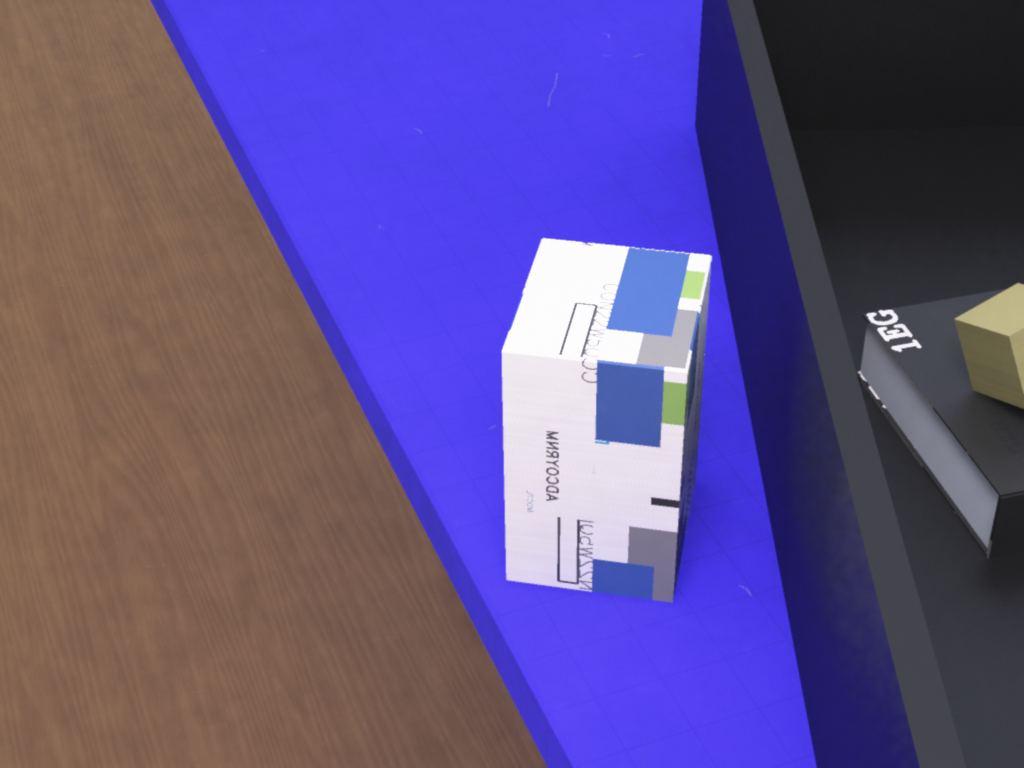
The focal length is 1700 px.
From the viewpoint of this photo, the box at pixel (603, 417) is 604 mm away.
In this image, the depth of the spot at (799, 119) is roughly 935 mm.
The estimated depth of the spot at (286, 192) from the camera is 899 mm.
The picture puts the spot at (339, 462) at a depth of 2041 mm.
